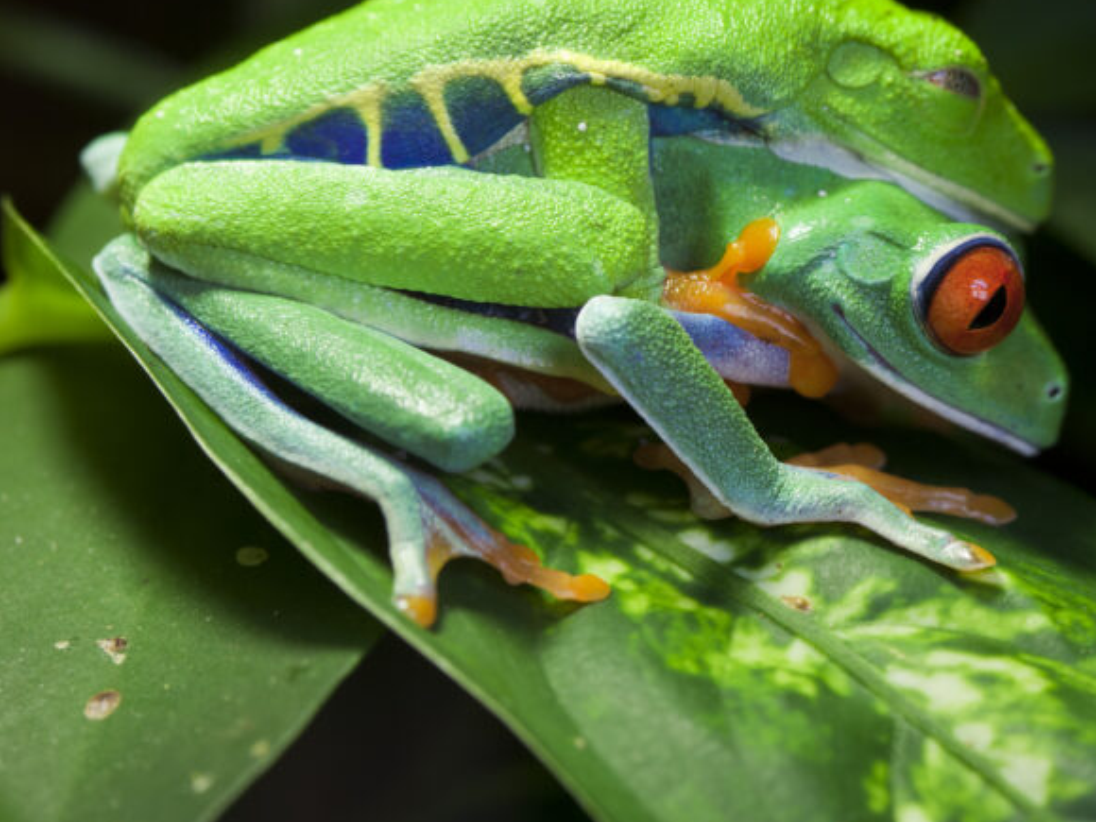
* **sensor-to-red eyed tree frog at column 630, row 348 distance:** 10.9 centimetres
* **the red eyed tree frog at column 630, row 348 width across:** 2.6 centimetres
